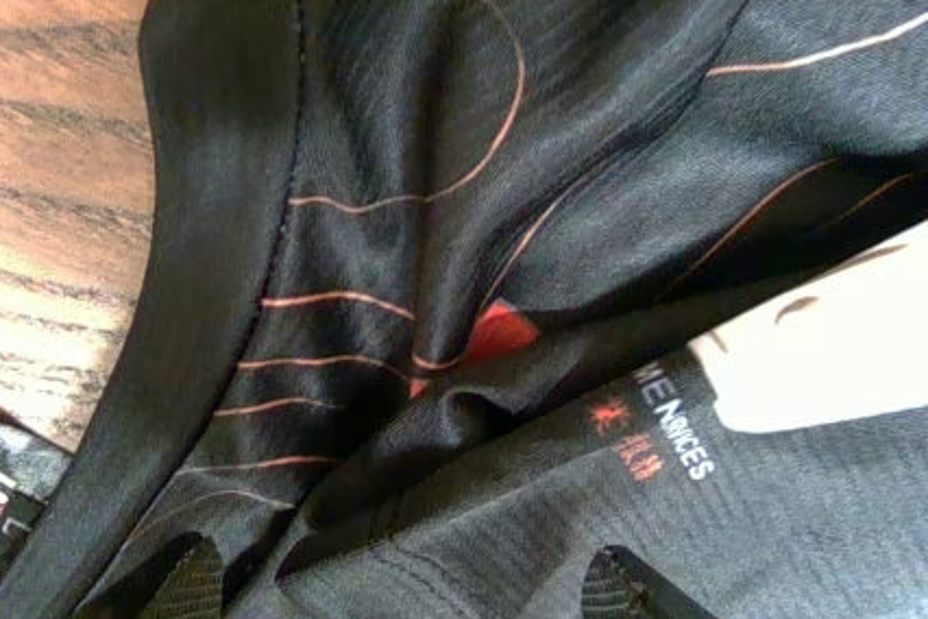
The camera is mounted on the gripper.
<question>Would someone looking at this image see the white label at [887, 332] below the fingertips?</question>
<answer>No</answer>
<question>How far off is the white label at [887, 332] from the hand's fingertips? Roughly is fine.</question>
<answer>Approx. 0.07 metres</answer>
